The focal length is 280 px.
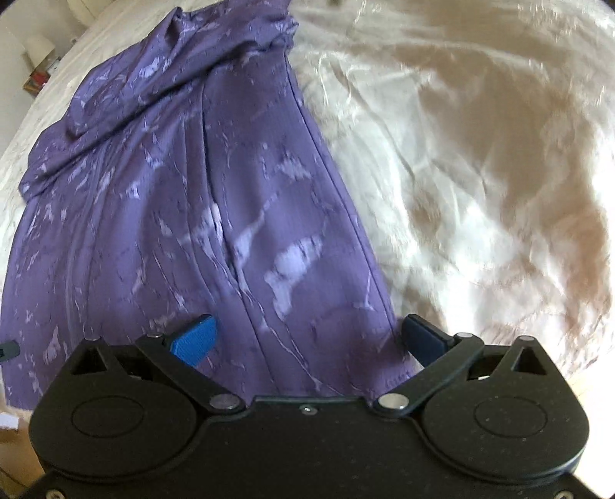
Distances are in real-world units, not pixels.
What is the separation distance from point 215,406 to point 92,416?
3.0cm

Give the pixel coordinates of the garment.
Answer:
(184, 200)

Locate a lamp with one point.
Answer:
(39,50)

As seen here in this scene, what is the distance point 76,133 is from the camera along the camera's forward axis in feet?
0.873

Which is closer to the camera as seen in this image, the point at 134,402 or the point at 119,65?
the point at 134,402

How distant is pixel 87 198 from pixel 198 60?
0.171m

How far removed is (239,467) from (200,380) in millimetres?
30

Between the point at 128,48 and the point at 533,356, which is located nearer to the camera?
the point at 533,356

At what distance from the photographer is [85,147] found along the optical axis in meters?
0.240

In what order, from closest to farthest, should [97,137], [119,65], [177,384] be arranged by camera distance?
[177,384]
[97,137]
[119,65]

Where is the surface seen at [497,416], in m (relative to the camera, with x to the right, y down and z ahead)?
(0.041, 0.035, 0.044)

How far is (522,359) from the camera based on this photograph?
2.66 inches

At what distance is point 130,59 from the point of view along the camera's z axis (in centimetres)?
31.0

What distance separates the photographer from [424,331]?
3.95 inches

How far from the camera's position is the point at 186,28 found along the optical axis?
0.896ft

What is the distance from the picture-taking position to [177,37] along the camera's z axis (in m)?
0.272

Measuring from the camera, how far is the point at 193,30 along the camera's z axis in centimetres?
26.1

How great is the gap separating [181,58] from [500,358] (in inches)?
13.56

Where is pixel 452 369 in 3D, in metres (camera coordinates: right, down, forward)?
(0.039, 0.032, 0.066)

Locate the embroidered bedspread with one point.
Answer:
[480,172]
